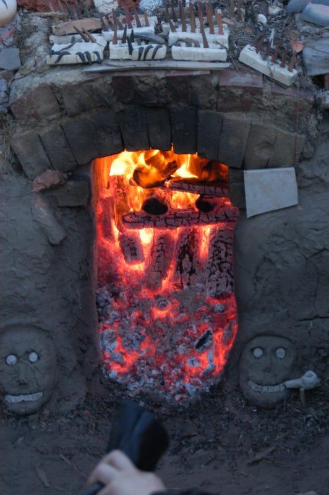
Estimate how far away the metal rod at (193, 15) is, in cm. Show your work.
Edge pixels: (191, 2), (193, 32)
Actual span ≈ 17.8 cm
Span in pixels = √((193 − 191)² + (32 − 2)²) = 30 px
Focal length ≈ 660 px
Distance from the camera = focal length × actual span / span in pixels = 660 × 17.8 / 30 = 391.6 cm
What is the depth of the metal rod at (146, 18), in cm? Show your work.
Edge pixels: (144, 8), (146, 26)
Actual span ≈ 11.2 cm
Span in pixels = √((146 − 144)² + (26 − 8)²) = 18 px
Distance from the camera = focal length × actual span / span in pixels = 660 × 11.2 / 18 = 410.7 cm
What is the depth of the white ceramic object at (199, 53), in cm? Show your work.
Edge pixels: (171, 52), (227, 56)
Actual span ≈ 32.3 cm
Span in pixels = √((227 − 171)² + (56 − 52)²) = 56 px
Distance from the camera = focal length × actual span / span in pixels = 660 × 32.3 / 56 = 380.7 cm
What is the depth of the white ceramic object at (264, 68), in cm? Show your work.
Edge pixels: (240, 51), (295, 80)
Actual span ≈ 35.6 cm
Span in pixels = √((295 − 240)² + (80 − 51)²) = 62 px
Distance from the camera = focal length × actual span / span in pixels = 660 × 35.6 / 62 = 379.0 cm
